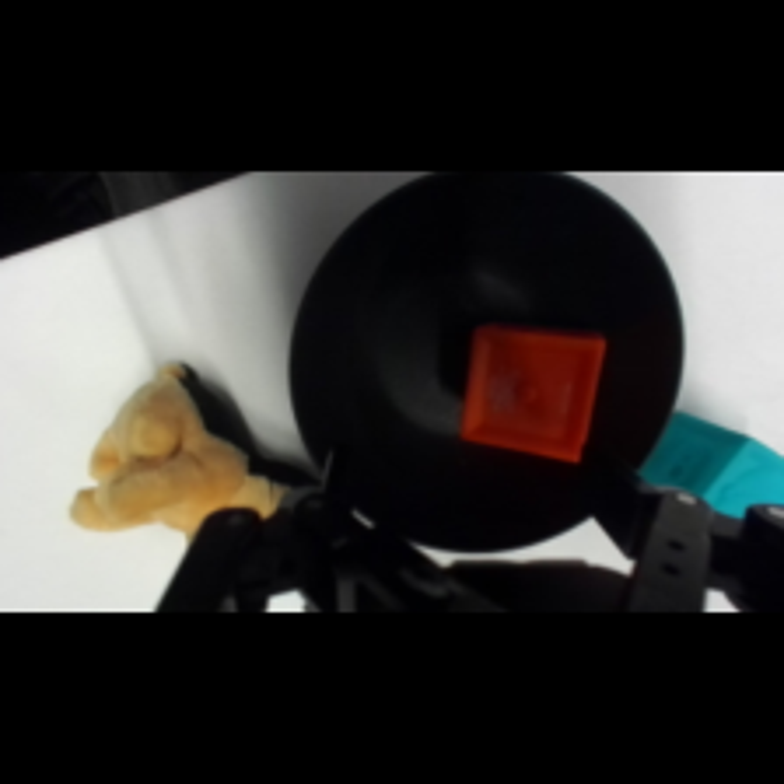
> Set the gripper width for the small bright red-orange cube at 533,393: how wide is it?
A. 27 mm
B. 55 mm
B
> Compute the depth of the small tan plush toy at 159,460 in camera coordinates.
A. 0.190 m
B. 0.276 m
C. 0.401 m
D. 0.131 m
A
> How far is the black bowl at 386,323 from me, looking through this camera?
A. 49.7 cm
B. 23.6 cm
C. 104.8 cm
B
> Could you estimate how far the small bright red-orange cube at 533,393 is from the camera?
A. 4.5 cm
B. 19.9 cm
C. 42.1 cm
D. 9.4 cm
B
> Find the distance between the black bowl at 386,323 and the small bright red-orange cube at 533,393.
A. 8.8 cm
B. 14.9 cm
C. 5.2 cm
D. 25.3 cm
A
